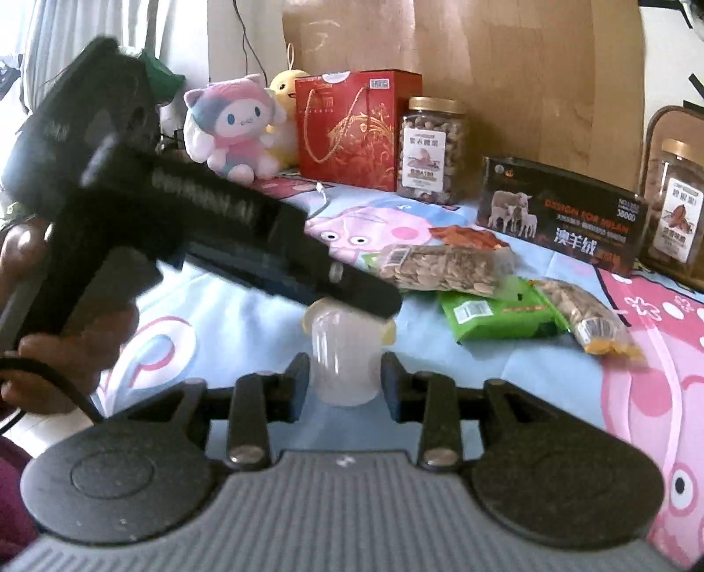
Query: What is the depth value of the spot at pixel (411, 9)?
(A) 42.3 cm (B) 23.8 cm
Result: (A) 42.3 cm
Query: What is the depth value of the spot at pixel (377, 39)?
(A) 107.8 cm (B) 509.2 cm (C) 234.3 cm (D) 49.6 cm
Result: (D) 49.6 cm
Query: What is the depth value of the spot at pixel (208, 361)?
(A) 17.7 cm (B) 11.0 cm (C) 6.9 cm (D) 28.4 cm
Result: (A) 17.7 cm
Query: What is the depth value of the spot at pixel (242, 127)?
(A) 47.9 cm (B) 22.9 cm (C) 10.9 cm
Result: (A) 47.9 cm
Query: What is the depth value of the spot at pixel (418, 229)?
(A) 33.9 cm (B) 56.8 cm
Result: (A) 33.9 cm
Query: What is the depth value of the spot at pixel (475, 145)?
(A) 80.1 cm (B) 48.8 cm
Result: (B) 48.8 cm
